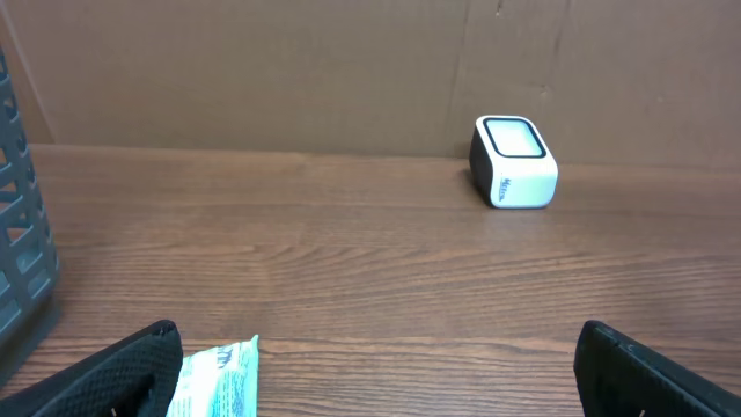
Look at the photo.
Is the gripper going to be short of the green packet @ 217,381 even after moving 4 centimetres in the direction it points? Yes
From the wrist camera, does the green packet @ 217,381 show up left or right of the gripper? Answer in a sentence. For alignment with the green packet @ 217,381, the direction of travel is left.
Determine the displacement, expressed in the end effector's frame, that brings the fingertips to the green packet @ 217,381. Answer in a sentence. In the gripper's own frame, the offset from the fingertips to the green packet @ 217,381 is 9.5 centimetres to the left, 12.4 centimetres down and 8.9 centimetres forward.
